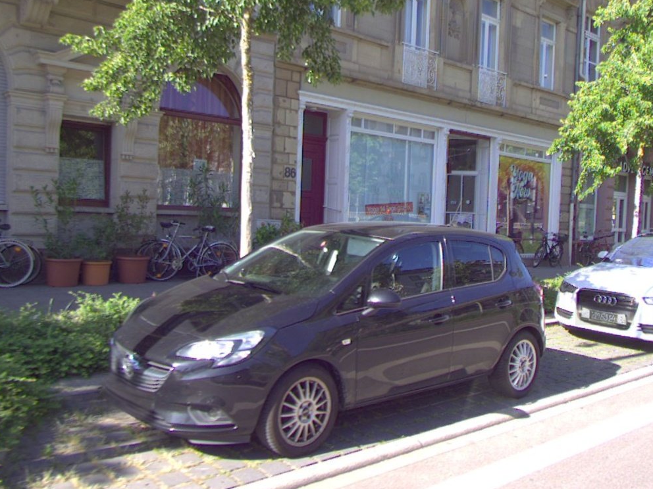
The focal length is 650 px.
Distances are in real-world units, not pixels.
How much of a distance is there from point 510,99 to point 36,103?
13.0 m

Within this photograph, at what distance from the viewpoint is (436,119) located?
16.5 metres

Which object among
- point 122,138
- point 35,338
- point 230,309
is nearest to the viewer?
point 230,309

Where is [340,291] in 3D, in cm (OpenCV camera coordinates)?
(9, 31, 442)

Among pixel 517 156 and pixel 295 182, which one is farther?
pixel 517 156

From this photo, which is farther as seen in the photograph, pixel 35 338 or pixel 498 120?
pixel 498 120

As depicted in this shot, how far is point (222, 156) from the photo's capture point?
1350 cm

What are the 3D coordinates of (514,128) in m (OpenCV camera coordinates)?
(5.37, -3.21, 18.83)

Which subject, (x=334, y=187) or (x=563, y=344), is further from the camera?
(x=334, y=187)

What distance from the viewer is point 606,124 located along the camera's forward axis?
13.4m

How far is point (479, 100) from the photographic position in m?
17.4

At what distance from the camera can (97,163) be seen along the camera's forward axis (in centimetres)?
1145

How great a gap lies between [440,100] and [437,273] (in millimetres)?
12151

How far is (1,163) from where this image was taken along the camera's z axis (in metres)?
10.2

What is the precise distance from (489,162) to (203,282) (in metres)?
15.1

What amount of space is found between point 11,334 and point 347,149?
33.5ft

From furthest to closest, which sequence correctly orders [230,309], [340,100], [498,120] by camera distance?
[498,120] > [340,100] > [230,309]

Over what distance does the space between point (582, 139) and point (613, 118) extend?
2.51 ft

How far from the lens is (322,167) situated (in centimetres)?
1515

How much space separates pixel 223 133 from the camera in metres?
13.5

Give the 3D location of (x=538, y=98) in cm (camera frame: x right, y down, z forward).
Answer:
(628, -416, 1945)

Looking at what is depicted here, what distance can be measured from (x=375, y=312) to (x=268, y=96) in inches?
363

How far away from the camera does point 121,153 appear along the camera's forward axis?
11.2 m
